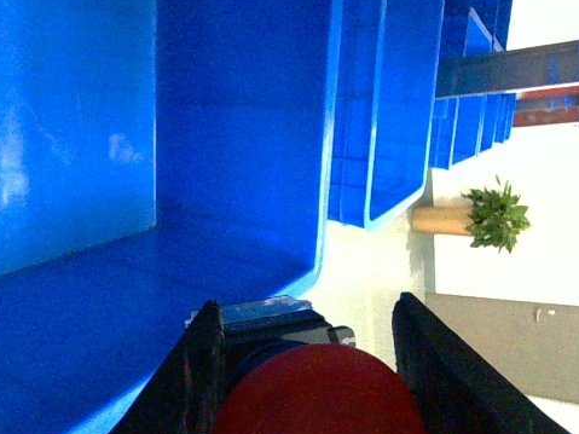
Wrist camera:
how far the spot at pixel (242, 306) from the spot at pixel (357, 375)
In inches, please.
1.3
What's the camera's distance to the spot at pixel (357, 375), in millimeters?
78
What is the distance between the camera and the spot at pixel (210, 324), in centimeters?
8.7
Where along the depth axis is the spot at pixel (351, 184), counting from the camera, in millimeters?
516
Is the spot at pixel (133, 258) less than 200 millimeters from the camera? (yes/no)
no
